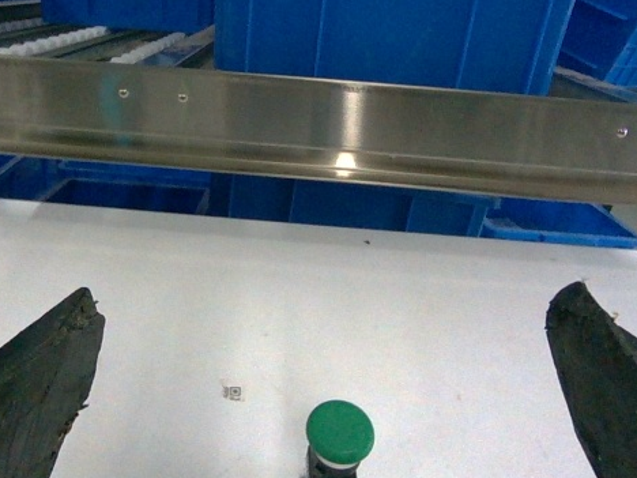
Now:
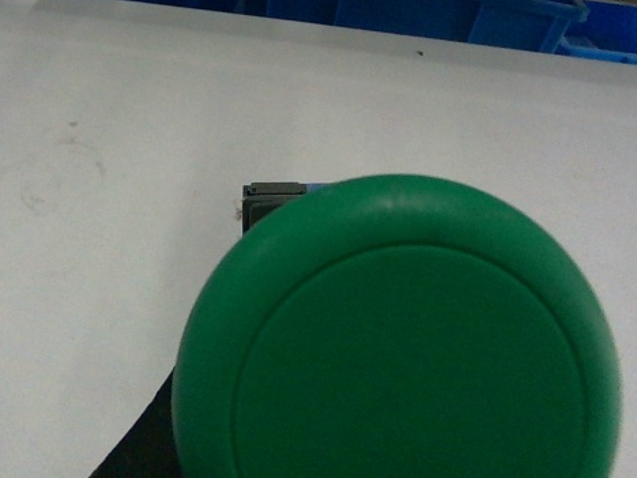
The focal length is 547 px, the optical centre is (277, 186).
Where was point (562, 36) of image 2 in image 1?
[485, 219]
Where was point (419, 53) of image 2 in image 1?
[367, 242]
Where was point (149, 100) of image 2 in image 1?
[138, 293]
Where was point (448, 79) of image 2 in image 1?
[392, 262]
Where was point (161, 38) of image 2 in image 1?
[146, 239]
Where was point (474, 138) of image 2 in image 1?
[420, 311]
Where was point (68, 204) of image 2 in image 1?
hidden
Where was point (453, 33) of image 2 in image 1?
[392, 222]
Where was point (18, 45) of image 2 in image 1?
[18, 250]
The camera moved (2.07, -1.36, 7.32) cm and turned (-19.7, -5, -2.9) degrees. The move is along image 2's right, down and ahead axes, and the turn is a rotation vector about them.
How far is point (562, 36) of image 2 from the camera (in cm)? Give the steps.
Match in image 1: (485, 219)
Lens distortion: small
With the camera's turn undone = (485, 219) rotated by (19.7, 5, 2.9) degrees = (554, 37)
Shift in x = 554 - 562 = -8 px, too small to triangulate
Estimated depth ≈ 80.9 cm
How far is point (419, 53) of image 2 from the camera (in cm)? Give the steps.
Match in image 1: (367, 242)
Lens distortion: small
With the camera's turn undone = (367, 242) rotated by (19.7, 5, 2.9) degrees = (422, 56)
Shift in x = 422 - 419 = 3 px, too small to triangulate
Estimated depth ≈ 50.3 cm
